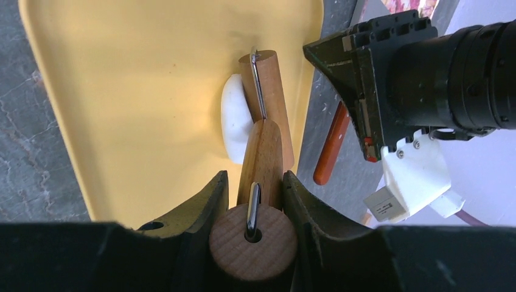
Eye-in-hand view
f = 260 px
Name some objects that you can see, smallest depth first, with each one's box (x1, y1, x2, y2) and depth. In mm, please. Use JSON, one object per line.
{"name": "brown wooden handle", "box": [237, 119, 283, 210], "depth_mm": 142}
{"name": "yellow tray", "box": [19, 0, 322, 228], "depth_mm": 171}
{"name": "brown wooden handle", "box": [239, 50, 295, 172], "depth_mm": 192}
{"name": "brown wooden handle", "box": [313, 102, 350, 186], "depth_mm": 346}

